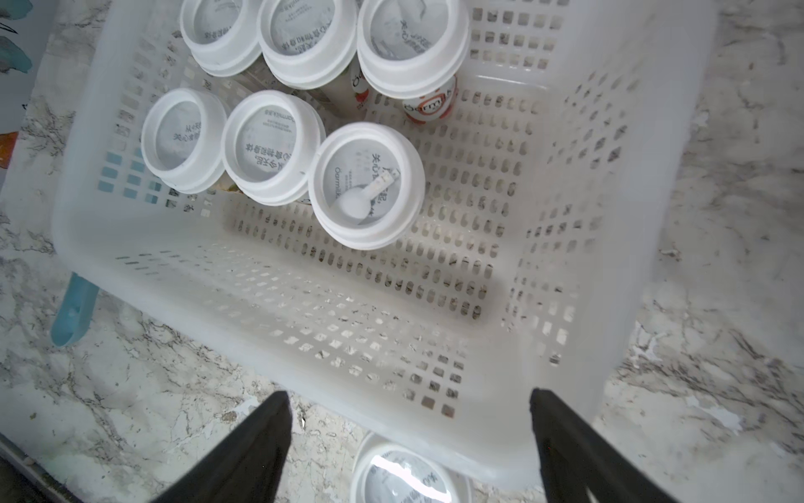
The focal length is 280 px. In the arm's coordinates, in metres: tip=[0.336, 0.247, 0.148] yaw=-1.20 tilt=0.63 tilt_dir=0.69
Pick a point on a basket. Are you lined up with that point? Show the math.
Basket: pixel (417, 334)
Where the gripper would land if lowered straight down: (436, 354)
Offset right in the picture ≈ -0.016 m
Offset up in the picture ≈ 0.007 m
Picture right, in the arm's axes = (cos(yaw), sin(yaw)) = (cos(-1.20), sin(-1.20)) = (0.362, -0.932)
Picture up, in the arm's axes = (-sin(yaw), cos(yaw)) = (0.932, 0.362)
Move = offset right × picture right + offset up × picture up = -0.016 × (0.362, -0.932) + 0.007 × (0.932, 0.362) = (0.001, 0.017) m
Goal = tip + move = (0.336, 0.247) + (0.001, 0.017) = (0.337, 0.264) m
Distance to move = √(0.001² + 0.017²) = 0.017 m
Lined up (within 0.02 m)? 0.017 < 0.02, so yes
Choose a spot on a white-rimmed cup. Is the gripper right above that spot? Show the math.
White-rimmed cup: pixel (364, 149)
Where the gripper would land if lowered straight down: (436, 354)
Offset right in the picture ≈ -0.038 m
Offset up in the picture ≈ 0.116 m
Picture right, in the arm's axes = (cos(yaw), sin(yaw)) = (cos(-1.20), sin(-1.20)) = (0.362, -0.932)
Picture up, in the arm's axes = (-sin(yaw), cos(yaw)) = (0.932, 0.362)
Move = offset right × picture right + offset up × picture up = -0.038 × (0.362, -0.932) + 0.116 × (0.932, 0.362) = (0.094, 0.077) m
Goal = tip + move = (0.336, 0.247) + (0.094, 0.077) = (0.430, 0.324) m
Distance to move = √(0.094² + 0.077²) = 0.122 m
Lined up (within 0.02 m)? 0.122 ≥ 0.02, so no
